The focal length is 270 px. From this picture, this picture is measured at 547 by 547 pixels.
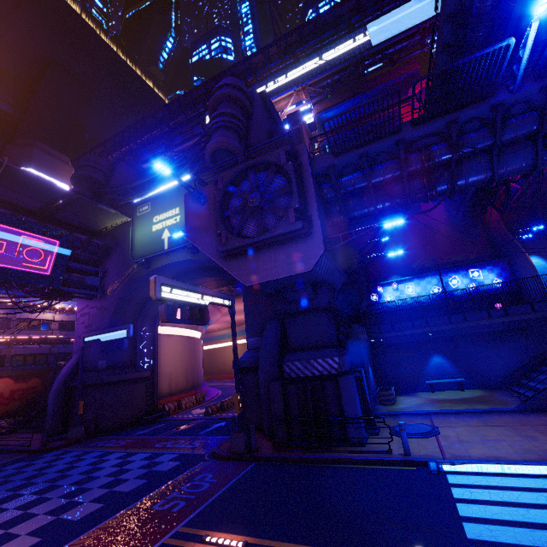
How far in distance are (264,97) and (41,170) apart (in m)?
41.1

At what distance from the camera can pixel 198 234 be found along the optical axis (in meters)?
14.5

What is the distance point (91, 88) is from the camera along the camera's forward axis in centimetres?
6669

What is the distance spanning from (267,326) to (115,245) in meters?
17.2

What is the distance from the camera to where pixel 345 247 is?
994 inches

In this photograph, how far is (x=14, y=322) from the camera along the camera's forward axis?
3597 centimetres

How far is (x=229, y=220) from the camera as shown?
43.5 ft

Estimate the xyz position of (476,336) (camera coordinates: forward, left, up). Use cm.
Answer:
(1962, -1457, -451)

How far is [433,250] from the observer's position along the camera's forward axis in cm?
2839

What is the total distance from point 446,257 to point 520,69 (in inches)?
834

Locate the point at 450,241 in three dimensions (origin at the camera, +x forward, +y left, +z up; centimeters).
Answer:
(2792, -1811, 327)

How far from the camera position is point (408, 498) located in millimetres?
7473

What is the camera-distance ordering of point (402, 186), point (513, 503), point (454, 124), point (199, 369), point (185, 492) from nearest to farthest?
point (513, 503) → point (185, 492) → point (454, 124) → point (402, 186) → point (199, 369)

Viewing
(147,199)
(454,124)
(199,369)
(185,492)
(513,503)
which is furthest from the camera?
(199,369)

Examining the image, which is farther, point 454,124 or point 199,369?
point 199,369

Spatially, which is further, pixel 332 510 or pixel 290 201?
pixel 290 201

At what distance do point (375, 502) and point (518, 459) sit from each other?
4943mm

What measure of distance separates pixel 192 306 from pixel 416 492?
941 cm

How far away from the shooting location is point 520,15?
11.8m

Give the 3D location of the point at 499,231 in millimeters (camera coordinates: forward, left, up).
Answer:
(27312, -22575, 4225)

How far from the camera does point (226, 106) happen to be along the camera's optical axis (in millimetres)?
20109

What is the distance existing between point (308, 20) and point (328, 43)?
3916mm

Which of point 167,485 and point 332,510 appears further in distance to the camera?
point 167,485
